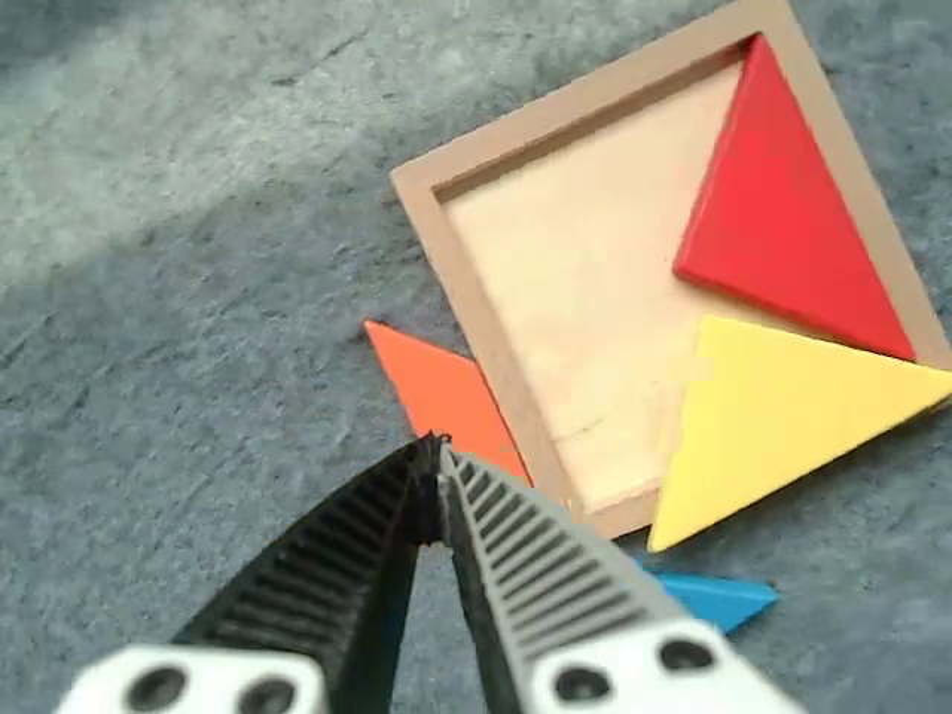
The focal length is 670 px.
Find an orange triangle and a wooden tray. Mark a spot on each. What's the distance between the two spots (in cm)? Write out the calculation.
Orange triangle: at (439, 390), depth ≈ 19.0 cm
Wooden tray: at (595, 103), depth ≈ 18.4 cm
Difference in the image plane ≈ 9.0 cm
Depth difference = 19.0 - 18.4 = 0.6 cm
Straight-line distance = sqrt(difference in the image plane^2 + depth difference^2) = sqrt(9.0^2 + 0.6^2) = 9.0 cm
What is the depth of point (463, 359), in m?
0.189
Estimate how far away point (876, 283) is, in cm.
18.0
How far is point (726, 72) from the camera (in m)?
0.187
